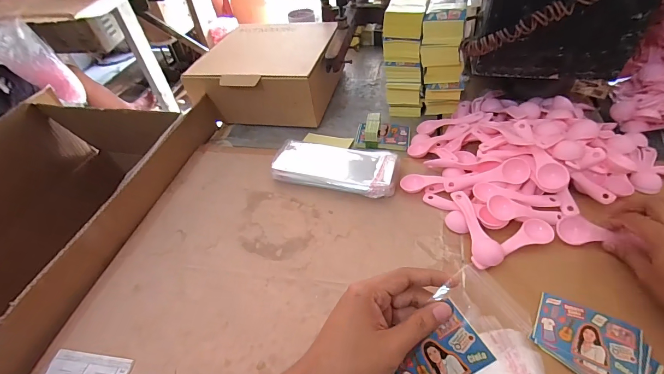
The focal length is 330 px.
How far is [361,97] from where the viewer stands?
72.2 centimetres

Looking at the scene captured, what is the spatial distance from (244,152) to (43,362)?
38.3 centimetres

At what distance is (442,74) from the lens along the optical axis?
57.3 centimetres

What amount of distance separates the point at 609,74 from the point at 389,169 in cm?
34.5

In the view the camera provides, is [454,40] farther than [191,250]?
Yes

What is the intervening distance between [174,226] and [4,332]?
0.203 m

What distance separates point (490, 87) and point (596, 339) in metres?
0.522

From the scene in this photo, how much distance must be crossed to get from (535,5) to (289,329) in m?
0.514

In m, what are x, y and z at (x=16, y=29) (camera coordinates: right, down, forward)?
(-1.357, -0.676, 1.486)

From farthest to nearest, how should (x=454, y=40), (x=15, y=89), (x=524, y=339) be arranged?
(x=15, y=89) → (x=454, y=40) → (x=524, y=339)

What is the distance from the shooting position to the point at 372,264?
42.2 cm

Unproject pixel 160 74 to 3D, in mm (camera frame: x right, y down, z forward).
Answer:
(-1126, -741, 2242)

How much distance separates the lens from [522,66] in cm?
49.9

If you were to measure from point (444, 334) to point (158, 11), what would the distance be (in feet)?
9.348

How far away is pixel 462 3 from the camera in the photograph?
531 millimetres

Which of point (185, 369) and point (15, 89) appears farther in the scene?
point (15, 89)

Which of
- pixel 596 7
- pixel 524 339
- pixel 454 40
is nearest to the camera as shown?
pixel 524 339

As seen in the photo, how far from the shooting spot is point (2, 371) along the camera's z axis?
358 mm

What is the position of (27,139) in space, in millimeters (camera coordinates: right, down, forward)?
(-627, -98, 708)

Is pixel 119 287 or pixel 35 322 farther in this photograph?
pixel 119 287

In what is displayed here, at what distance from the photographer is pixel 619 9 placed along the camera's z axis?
417mm

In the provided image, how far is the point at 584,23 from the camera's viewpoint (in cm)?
43.9

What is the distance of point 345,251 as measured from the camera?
0.439 metres
